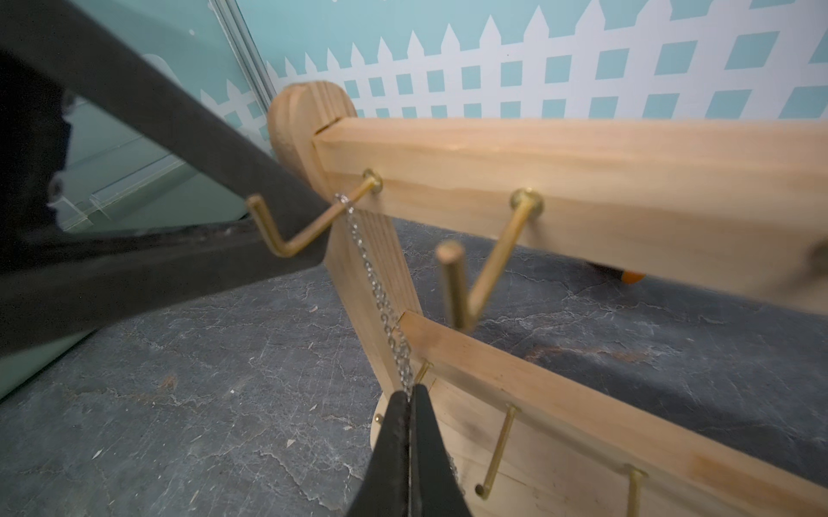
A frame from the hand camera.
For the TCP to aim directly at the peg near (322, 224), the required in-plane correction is 1 in to the left and 2 in up.
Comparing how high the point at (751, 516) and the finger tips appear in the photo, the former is lower.
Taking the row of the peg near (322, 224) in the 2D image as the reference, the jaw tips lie below it.
